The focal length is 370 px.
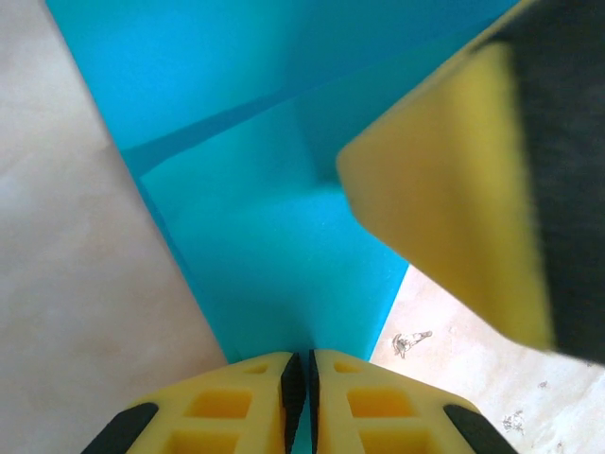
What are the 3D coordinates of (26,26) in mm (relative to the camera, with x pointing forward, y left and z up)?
(63, 46, 35)

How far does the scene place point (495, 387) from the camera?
0.115 m

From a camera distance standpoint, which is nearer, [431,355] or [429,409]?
[429,409]

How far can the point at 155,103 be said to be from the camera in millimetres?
71

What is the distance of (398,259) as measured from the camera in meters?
0.095

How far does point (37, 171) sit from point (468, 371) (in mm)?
120

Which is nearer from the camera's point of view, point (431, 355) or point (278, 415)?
point (278, 415)

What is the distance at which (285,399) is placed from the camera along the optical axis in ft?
0.249

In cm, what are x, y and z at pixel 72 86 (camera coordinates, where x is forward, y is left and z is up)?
(6.7, 4.1, 2.6)

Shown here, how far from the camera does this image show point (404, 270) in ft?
0.314

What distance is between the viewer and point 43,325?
7.2cm

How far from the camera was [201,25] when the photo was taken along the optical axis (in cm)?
7.0

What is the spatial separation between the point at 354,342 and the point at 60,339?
2.58 inches

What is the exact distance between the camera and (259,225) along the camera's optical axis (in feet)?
0.265

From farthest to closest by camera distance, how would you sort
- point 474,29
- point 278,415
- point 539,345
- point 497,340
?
point 497,340 → point 474,29 → point 278,415 → point 539,345

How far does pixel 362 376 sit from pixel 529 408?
8.6 cm

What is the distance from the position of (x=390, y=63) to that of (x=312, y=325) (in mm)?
64
